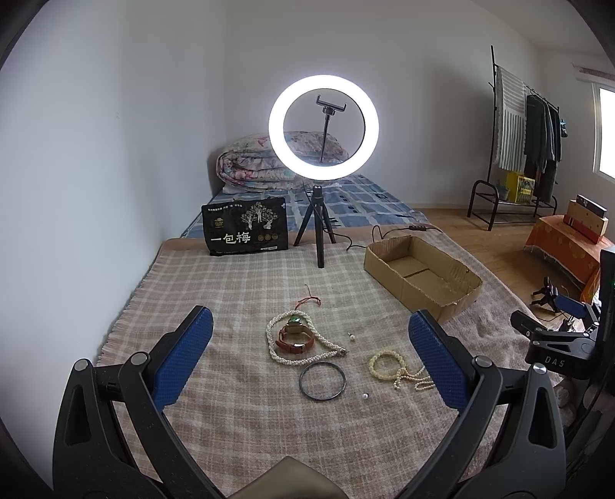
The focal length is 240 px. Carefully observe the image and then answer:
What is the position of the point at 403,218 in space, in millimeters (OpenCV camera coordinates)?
(394, -98, 926)

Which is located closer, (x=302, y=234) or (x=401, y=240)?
(x=401, y=240)

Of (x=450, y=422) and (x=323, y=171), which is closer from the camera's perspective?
(x=450, y=422)

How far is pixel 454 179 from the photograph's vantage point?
1.91m

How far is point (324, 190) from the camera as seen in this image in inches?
51.55

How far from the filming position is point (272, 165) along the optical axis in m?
1.25

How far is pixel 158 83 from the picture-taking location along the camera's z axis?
544mm

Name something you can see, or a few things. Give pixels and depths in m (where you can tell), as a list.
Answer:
- pearl necklace (303, 359)
- cream bead bracelet (386, 364)
- dark bangle (322, 381)
- black printed bag (246, 226): 0.631 m
- cable (417, 228)
- brown leather watch (294, 339): 0.387 m

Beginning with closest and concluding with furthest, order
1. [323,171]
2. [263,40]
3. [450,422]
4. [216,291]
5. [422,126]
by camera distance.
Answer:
[450,422], [216,291], [323,171], [263,40], [422,126]

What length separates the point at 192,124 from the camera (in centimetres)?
90.8

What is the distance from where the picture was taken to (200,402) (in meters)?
0.26

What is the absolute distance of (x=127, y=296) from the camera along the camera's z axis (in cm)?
44.6

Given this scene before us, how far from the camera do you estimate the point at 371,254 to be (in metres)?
0.53

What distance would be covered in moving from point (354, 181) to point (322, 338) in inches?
52.27

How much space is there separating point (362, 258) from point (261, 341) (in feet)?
1.19

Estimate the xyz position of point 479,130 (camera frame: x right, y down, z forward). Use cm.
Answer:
(168.9, -110.7, 168.2)

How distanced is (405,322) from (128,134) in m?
0.80

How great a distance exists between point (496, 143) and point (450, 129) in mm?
458
